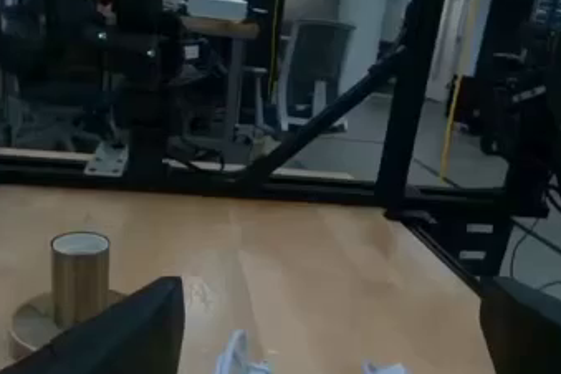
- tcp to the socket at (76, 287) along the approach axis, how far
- That'd be 10.3 inches.
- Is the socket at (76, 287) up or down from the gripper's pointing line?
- Move down.
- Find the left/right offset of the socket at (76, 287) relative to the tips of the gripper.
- Around 6.6 inches to the left.
